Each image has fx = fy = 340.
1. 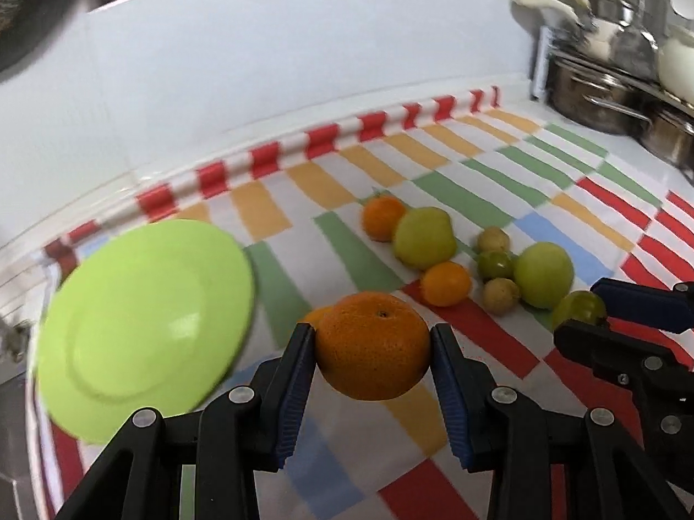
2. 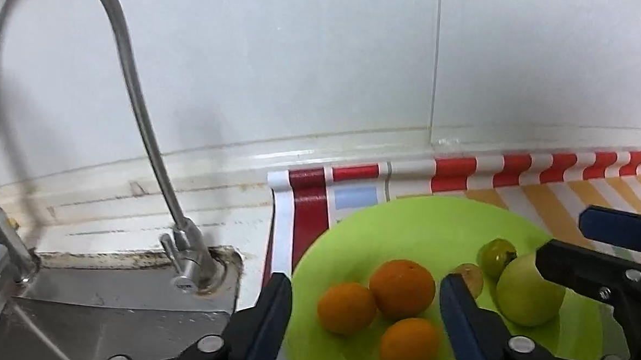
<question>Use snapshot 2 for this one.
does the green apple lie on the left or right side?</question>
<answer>Right</answer>
